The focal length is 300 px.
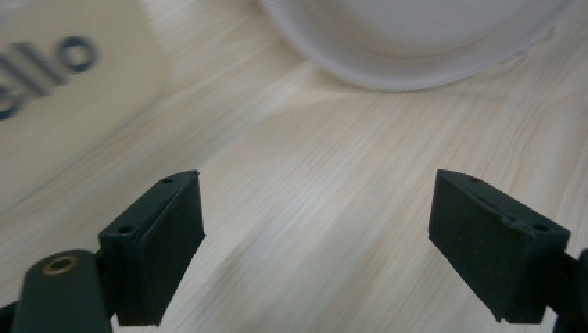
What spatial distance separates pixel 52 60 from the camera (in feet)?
0.368

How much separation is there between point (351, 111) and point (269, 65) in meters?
0.060

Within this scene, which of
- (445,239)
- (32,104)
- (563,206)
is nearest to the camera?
(445,239)

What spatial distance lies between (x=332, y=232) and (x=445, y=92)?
11.6 centimetres

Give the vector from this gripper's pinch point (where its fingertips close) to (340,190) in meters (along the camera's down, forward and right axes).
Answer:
(0.004, 0.031, 0.013)

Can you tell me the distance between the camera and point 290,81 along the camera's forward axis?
18.3 centimetres

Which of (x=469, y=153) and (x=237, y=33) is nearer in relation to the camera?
(x=469, y=153)

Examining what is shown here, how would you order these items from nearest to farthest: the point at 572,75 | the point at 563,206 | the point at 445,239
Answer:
1. the point at 445,239
2. the point at 563,206
3. the point at 572,75

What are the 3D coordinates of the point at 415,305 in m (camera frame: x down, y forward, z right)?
(0.055, 0.119, 0.048)

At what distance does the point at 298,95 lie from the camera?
17.7 cm

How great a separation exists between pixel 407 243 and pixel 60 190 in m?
0.162

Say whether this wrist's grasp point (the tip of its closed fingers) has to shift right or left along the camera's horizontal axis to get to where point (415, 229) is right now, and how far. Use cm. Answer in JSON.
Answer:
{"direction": "right", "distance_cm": 4.5}

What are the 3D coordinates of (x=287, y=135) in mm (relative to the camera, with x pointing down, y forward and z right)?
(-17, 161, -3)

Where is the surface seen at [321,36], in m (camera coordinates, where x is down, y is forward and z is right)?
(-0.074, 0.171, 0.015)

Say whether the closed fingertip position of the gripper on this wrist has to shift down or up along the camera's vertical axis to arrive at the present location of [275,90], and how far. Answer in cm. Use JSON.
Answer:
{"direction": "up", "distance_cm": 5.2}

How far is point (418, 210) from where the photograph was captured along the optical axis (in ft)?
0.460

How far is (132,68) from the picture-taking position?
14.2 cm

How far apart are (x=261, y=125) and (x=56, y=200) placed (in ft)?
0.340

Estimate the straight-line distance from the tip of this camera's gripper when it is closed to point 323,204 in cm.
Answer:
3.0

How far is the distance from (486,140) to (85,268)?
0.596 feet

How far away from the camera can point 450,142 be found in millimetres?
162

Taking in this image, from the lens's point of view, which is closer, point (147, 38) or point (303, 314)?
point (303, 314)

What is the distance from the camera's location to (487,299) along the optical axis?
0.244 ft

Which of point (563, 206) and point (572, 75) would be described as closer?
point (563, 206)

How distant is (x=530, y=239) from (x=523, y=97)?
15.8cm

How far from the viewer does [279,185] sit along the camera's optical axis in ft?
0.478

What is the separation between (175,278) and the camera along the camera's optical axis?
0.240 ft
